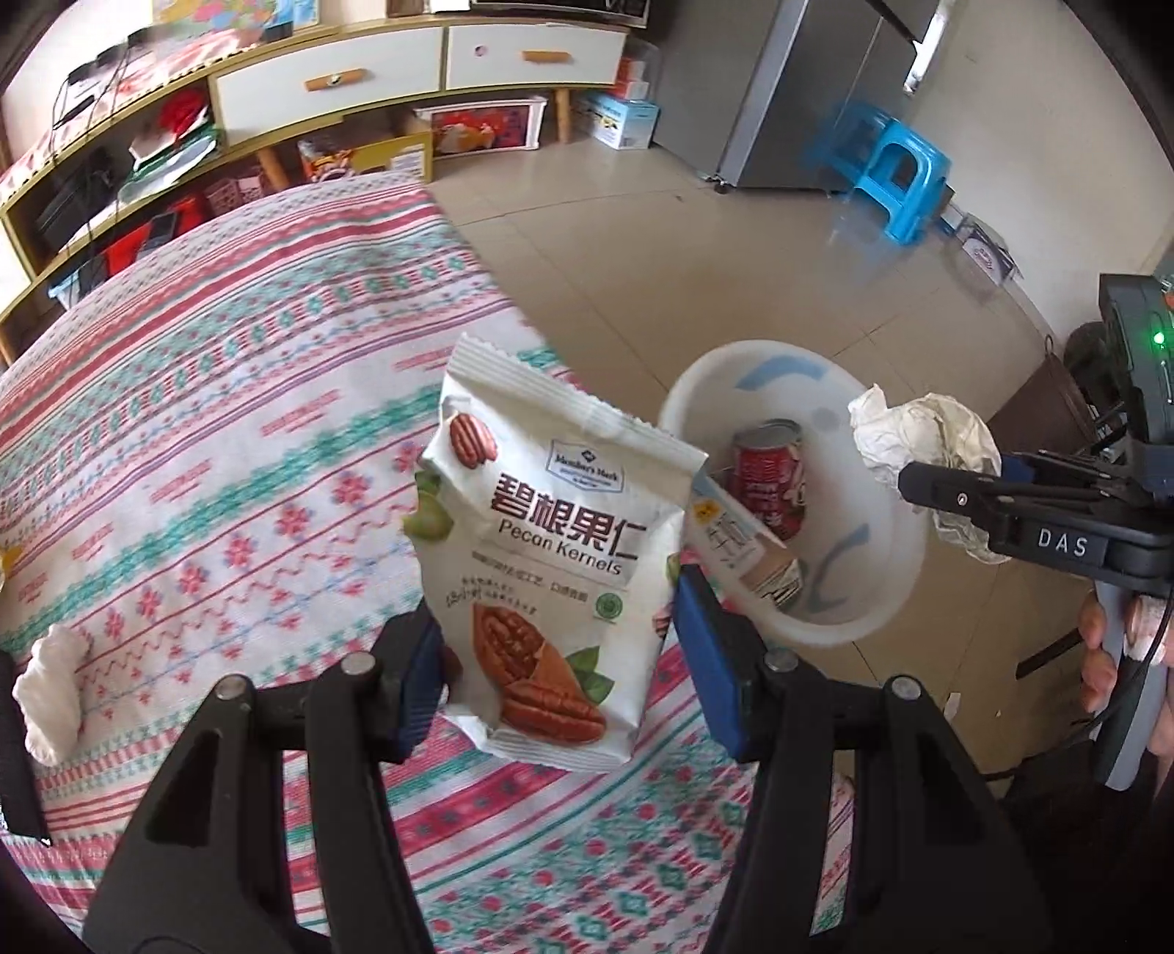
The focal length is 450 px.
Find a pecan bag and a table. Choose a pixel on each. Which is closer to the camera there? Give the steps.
Pecan bag: at (547, 557), depth ≈ 10.9 cm
Table: at (219, 410), depth ≈ 16.9 cm
Depths: 10.9 < 16.9
Answer: pecan bag
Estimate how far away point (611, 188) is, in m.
0.932
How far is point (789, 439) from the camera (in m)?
0.282
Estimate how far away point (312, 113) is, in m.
0.586
